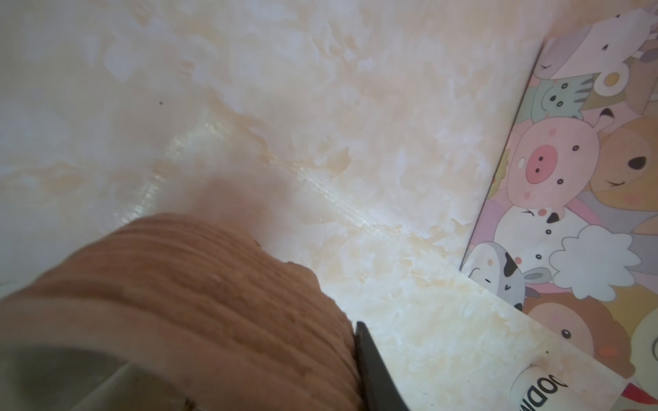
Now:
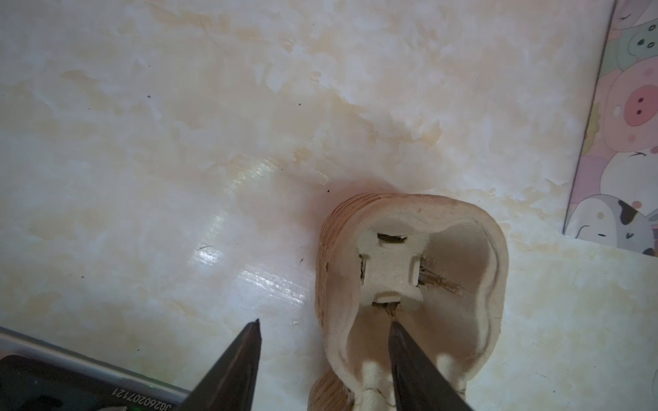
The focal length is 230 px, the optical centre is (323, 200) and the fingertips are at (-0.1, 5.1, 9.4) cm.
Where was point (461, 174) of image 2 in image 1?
[368, 208]
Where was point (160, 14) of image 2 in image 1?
out of view
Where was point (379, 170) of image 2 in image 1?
[271, 198]
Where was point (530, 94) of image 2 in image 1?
[449, 130]
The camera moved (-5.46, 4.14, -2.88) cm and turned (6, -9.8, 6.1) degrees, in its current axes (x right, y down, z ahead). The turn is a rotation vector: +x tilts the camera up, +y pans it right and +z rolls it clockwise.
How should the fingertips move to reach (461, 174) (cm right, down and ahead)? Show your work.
In image 1: (368, 208)
Lens distortion: small
Without the rotation = (368, 208) rotated by (-6, 9.8, -6.1) degrees = (413, 226)
Disparity in y = 226 − 174 = 52 px
Pixels from centre = 226 − 200 = 26 px
Depth = (focal length × move down − pixels from centre × move ahead) / disparity = (230 × 4.14 − 26 × (-2.88)) / 52 = (952.2 − (-74.88)) / 52 = 1027.08 / 52 = 19.8 cm
Right of the camera = (x − centre x) × depth / focal length = (461 − 323) × 19.8 / 230 = 11.9 cm
Down from the camera = (y − centre y) × depth / focal length = (174 − 200) × 19.8 / 230 = -2.2 cm
From the fingertips = (right, down, depth) − fingertips = (11.9, -2.2, 19.8) − (-0.1, 5.1, 9.4) = (12.0, -7.3, 10.4) cm
Between the fingers? no
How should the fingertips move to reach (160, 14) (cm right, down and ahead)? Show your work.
In image 1: out of view, so can't triangulate
Depth ≈ 15.9 cm
Right of the camera ≈ -11.3 cm
Down from the camera ≈ -12.0 cm
From the fingertips = (right, down, depth) − fingertips = (-11.3, -12.0, 15.9) − (-0.1, 5.1, 9.4) = (-11.2, -17.1, 6.5) cm
Between the fingers? no
